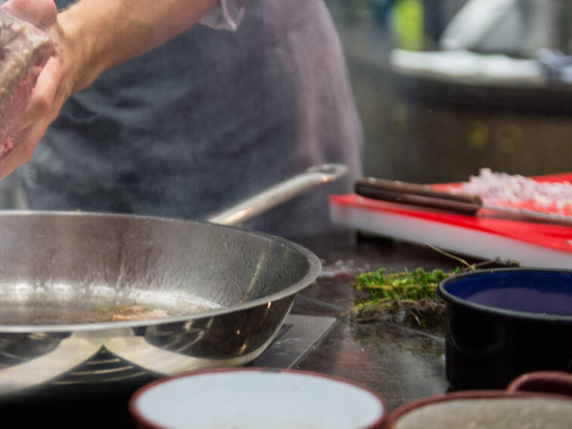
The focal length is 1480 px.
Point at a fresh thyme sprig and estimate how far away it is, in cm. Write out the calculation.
Position in the image: (408, 289)
Endpoints: (352, 306), (516, 262)
Span in pixels = sqrt((516 - 352)**2 + (306 - 262)**2) = 170 px
Actual span ~ 9.9 cm
Depth = focal length * actual span / span in pixels = 1480 * 9.9 / 170 = 86.2 cm
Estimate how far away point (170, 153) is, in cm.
121.5
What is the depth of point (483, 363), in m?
0.71
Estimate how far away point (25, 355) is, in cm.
67.7
